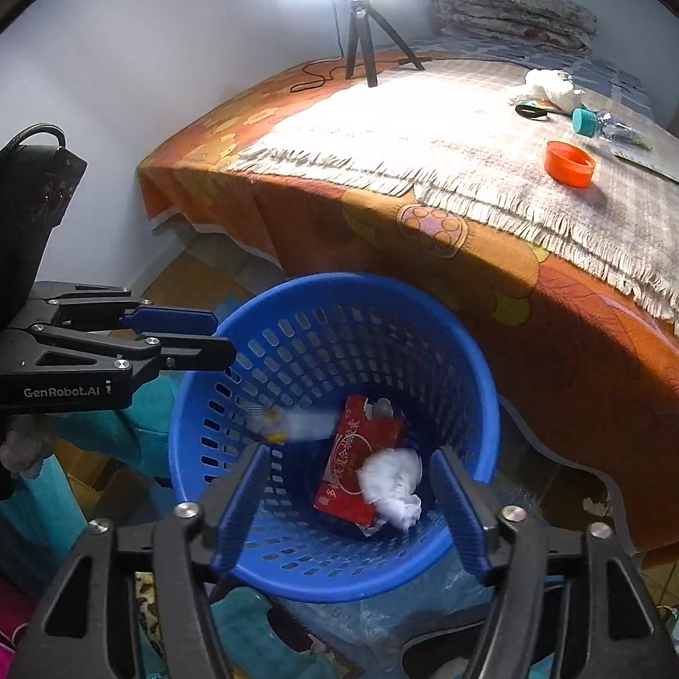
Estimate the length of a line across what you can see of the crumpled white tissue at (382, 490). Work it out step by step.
True size ≈ 6.3 cm
Opposite edges: (360, 490), (416, 490)
Size in pixels = 416 - 360 = 56 px
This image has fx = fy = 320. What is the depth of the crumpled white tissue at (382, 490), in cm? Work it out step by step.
Depth = focal length × true size / size in pixels = 320 × 6.3 / 56 = 36.0 cm
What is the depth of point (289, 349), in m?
0.333
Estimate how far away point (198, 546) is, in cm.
6.3
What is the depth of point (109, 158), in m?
0.506
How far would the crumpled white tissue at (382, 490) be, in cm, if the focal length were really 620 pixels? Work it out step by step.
Depth = focal length × true size / size in pixels = 620 × 6.3 / 56 = 69.8 cm
